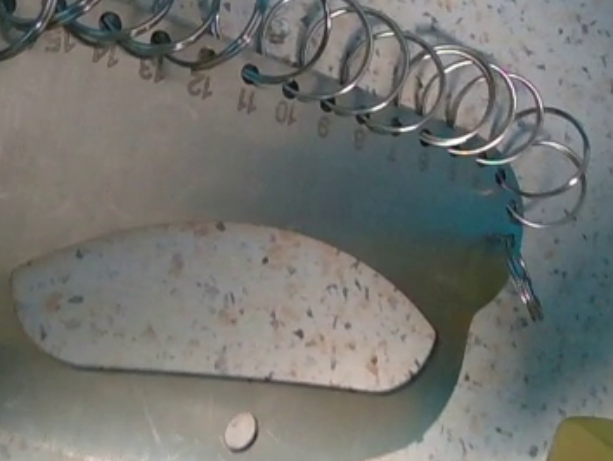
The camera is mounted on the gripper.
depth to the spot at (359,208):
15.3 centimetres.
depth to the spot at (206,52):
12.8 centimetres.
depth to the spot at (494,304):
18.4 centimetres.
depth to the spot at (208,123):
12.9 centimetres.
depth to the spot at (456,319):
17.5 centimetres.
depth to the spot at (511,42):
18.5 centimetres.
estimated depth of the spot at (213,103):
13.0 centimetres.
